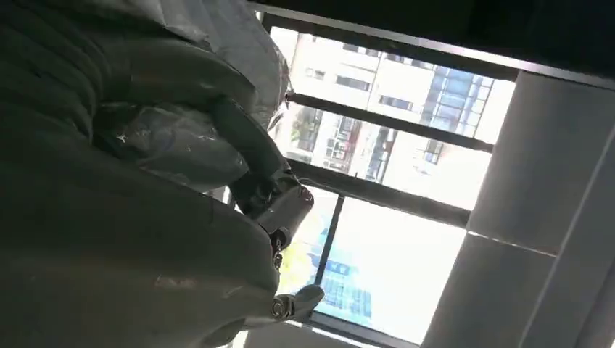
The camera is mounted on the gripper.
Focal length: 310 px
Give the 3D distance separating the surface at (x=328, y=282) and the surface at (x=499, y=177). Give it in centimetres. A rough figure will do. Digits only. 171
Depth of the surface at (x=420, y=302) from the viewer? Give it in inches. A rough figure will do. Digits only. 111
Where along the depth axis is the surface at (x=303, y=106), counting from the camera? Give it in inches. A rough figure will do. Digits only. 110
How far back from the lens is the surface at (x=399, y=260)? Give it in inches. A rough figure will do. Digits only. 110
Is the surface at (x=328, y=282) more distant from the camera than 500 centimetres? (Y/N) N
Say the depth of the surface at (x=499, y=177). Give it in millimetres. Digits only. 2421
